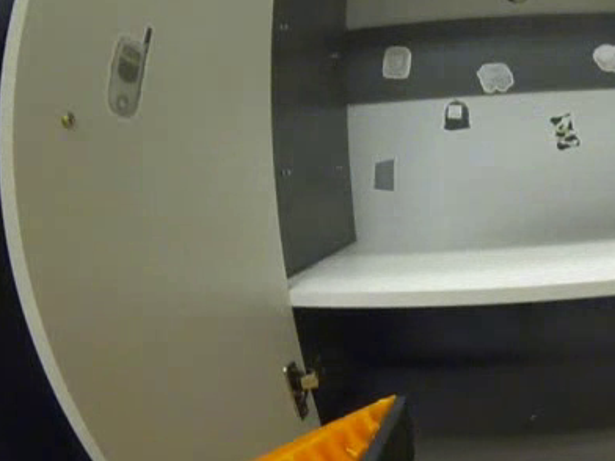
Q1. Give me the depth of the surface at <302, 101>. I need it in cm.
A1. The surface at <302, 101> sits about 51.5 cm away.

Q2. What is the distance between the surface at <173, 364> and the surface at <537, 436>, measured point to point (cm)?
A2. Close to 34.3 cm.

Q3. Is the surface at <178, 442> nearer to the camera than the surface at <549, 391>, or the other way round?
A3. That would be the surface at <178, 442>.

